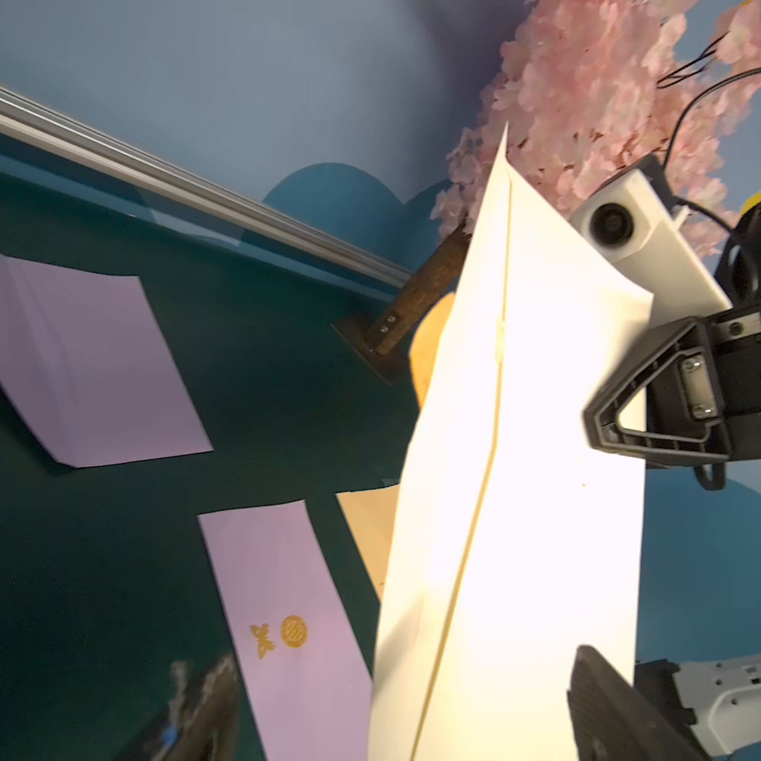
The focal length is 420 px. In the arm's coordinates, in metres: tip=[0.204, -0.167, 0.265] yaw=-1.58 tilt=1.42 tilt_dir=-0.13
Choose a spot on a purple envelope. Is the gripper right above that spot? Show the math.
Purple envelope: at (292, 635)
Going straight down, the gripper lands: below the image
Gap right in the image: about 0.090 m
Gap up in the image: about 0.129 m
Image right, in the arm's axes = (cos(yaw), sin(yaw)) = (cos(-1.58), sin(-1.58)) = (-0.009, -1.000)
Image up, in the arm's axes = (-sin(yaw), cos(yaw)) = (1.000, -0.009)
Move = gap right * image right + gap up * image up = 0.090 * (-0.009, -1.000) + 0.129 * (1.000, -0.009) = (0.128, -0.091) m
Target = tip + move = (0.204, -0.167) + (0.128, -0.091) = (0.332, -0.258) m
Distance to move = sqrt(0.128^2 + (-0.091)^2) = 0.157 m
Lined up (within 0.02 m)? 0.157 >= 0.02, so no
